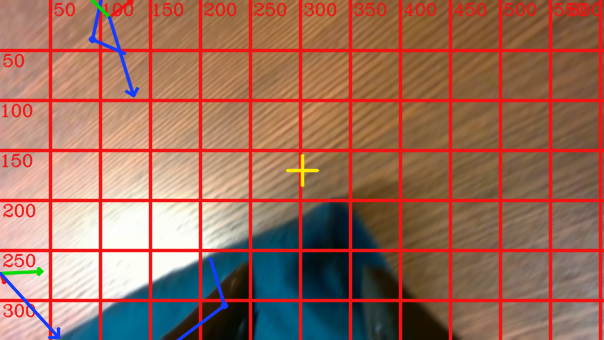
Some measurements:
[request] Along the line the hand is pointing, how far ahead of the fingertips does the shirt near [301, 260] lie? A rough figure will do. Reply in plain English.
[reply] The along-axis distance from the fingertips to the shirt near [301, 260] works out to 0.04 m.
